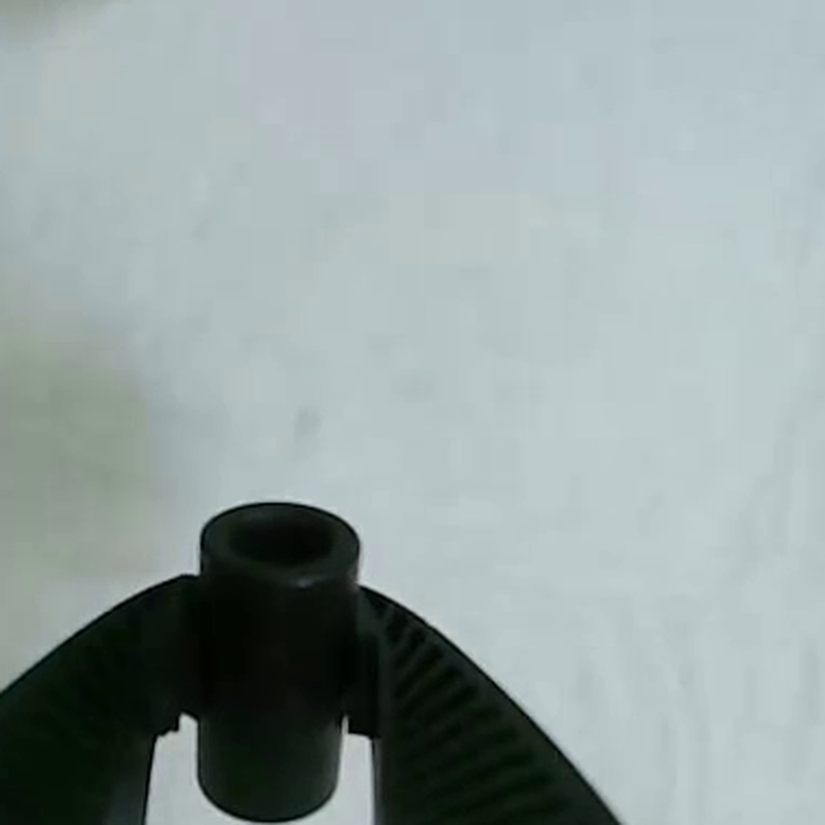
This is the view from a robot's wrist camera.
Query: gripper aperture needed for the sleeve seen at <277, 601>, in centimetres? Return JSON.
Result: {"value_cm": 2.1}
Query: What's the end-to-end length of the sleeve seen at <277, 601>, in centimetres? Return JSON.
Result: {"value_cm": 4.2}
